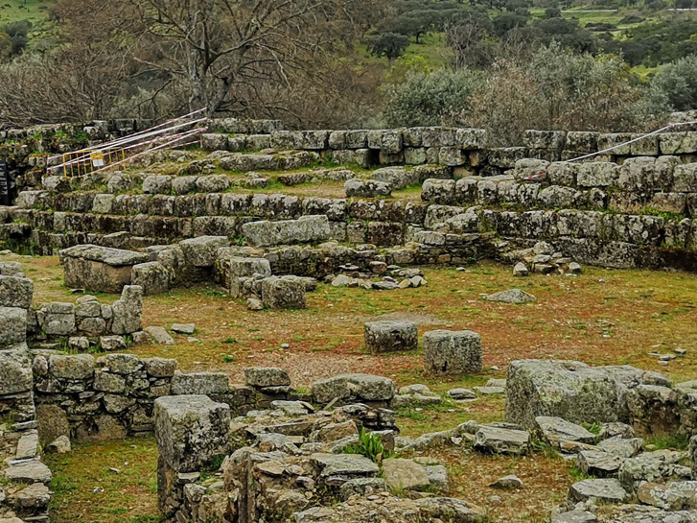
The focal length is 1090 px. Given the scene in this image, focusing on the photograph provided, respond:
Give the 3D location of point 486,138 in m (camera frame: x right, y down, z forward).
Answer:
(2.76, -2.52, 22.63)

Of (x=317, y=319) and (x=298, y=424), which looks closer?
(x=298, y=424)

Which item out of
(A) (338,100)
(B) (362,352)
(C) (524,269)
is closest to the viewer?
(B) (362,352)

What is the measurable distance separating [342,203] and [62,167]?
7.67 meters

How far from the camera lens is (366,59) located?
137ft

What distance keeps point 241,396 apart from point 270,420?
1.80m

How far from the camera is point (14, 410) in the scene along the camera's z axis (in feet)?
29.6

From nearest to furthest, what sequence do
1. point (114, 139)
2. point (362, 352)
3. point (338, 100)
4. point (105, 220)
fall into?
1. point (362, 352)
2. point (105, 220)
3. point (114, 139)
4. point (338, 100)

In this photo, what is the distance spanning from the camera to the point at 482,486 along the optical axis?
6.47 m

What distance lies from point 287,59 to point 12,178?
8559 millimetres

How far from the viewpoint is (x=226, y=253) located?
16558 mm

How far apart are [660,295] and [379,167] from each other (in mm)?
9245

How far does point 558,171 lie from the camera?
59.7 ft

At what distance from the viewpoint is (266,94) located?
3168 centimetres

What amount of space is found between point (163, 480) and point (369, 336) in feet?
14.5

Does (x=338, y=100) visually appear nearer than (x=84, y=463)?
No

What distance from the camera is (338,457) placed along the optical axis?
6.19 m

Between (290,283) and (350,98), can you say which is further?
(350,98)

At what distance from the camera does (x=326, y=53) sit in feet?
102

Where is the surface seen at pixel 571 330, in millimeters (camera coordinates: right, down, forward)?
(2488, 768, 12794)

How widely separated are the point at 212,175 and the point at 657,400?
14598mm

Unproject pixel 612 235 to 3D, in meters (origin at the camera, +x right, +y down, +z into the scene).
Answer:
(3.95, -0.41, 17.19)

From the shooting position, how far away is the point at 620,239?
56.1 ft
